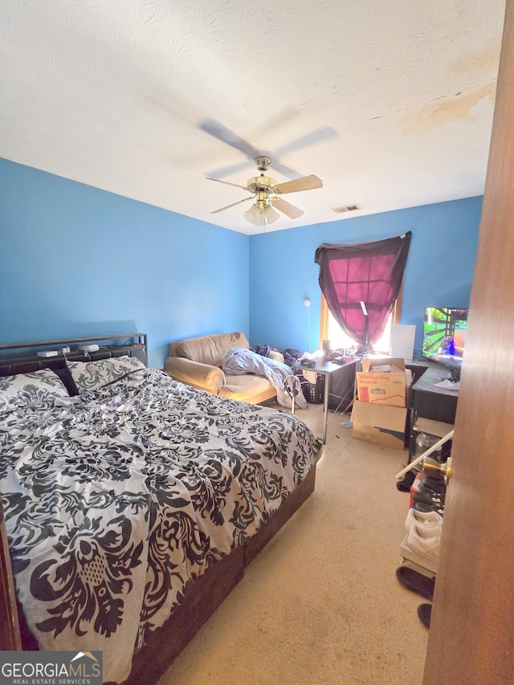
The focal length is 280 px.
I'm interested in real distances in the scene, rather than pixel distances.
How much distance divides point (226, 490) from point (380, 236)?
3.52 m

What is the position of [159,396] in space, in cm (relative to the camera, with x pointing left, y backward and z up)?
(81, -233, -45)

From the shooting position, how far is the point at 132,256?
10.3ft

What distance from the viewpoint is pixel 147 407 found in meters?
2.09

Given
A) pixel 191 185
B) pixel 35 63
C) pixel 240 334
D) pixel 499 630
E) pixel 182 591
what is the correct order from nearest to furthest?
pixel 499 630 → pixel 182 591 → pixel 35 63 → pixel 191 185 → pixel 240 334

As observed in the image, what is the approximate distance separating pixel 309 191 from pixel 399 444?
2655 millimetres

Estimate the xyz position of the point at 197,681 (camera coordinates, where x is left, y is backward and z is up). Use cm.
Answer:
(23, -106, -128)

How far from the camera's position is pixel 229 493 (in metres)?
1.32

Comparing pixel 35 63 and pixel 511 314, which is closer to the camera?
pixel 511 314

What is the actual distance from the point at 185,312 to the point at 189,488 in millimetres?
2899

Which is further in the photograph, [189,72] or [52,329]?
[52,329]

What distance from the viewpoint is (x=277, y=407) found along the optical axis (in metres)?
3.67

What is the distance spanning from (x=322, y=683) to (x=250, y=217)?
2686 mm

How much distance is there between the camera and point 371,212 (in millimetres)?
3553

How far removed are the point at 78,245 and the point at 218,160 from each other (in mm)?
1564

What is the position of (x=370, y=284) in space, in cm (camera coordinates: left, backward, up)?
(-150, -370, 76)

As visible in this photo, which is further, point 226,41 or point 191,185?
point 191,185

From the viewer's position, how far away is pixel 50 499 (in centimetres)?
109

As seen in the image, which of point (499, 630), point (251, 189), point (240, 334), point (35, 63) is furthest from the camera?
point (240, 334)

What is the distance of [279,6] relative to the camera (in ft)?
3.52

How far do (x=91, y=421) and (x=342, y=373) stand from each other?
2.97 m

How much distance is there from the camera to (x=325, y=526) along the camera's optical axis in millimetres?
1787

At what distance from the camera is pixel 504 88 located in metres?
0.50
